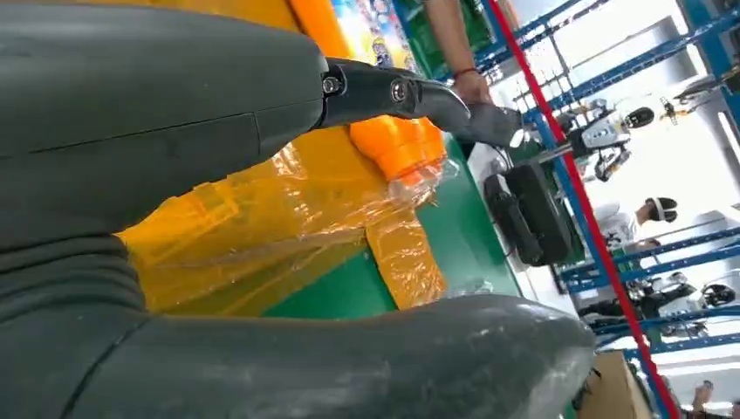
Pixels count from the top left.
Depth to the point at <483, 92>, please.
902 mm.
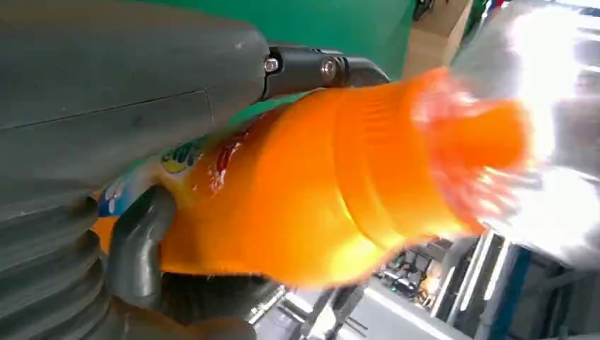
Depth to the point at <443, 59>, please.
863 mm.
